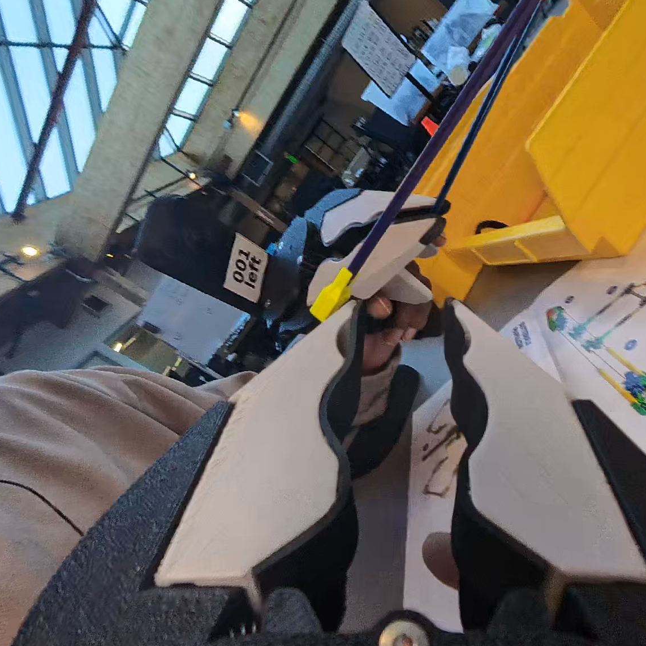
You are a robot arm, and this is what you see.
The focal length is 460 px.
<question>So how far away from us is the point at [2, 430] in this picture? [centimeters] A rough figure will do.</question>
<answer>41 cm.</answer>
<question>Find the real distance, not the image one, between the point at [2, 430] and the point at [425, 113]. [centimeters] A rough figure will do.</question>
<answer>297 cm.</answer>
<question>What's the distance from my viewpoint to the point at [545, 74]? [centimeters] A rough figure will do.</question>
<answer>44 cm.</answer>
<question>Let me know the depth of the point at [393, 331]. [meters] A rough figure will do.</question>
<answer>0.31 m.</answer>
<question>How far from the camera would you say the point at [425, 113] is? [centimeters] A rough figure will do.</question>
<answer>287 cm.</answer>
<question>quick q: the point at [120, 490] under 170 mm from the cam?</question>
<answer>No.</answer>
